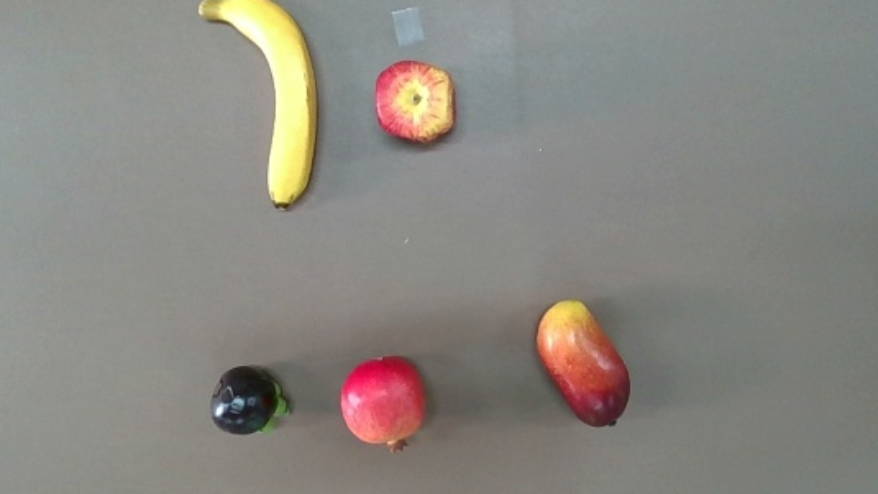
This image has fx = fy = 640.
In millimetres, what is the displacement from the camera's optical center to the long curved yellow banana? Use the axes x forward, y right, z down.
537, -154, -223
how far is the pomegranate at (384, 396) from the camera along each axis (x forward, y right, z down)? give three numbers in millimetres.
557, -41, 105
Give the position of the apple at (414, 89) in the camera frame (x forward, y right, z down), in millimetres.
509, -14, -149
